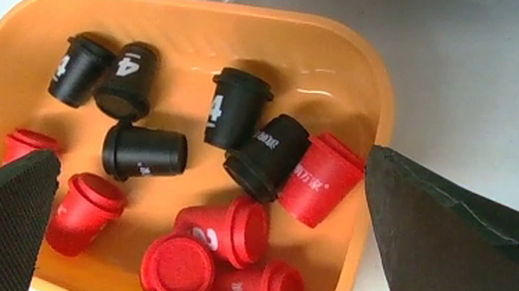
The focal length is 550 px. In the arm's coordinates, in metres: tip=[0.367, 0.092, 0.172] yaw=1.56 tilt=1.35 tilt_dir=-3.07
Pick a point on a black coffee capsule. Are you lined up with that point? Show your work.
Black coffee capsule: pixel (260, 165)
Going straight down, the gripper lands at: (306, 262)
Offset right in the image ≈ -0.014 m
Offset up in the image ≈ 0.045 m
Image right, in the arm's axes = (cos(yaw), sin(yaw)) = (cos(1.56), sin(1.56)) = (0.011, 1.000)
Image up, in the arm's axes = (-sin(yaw), cos(yaw)) = (-1.000, 0.011)
Move = offset right × image right + offset up × image up = -0.014 × (0.011, 1.000) + 0.045 × (-1.000, 0.011) = (-0.045, -0.014) m
Goal = tip + move = (0.367, 0.092) + (-0.045, -0.014) = (0.322, 0.078) m
Length of the move = √((-0.045)² + (-0.014)²) = 0.047 m
Lined up (within 0.02 m)? 0.047 ≥ 0.02, so no
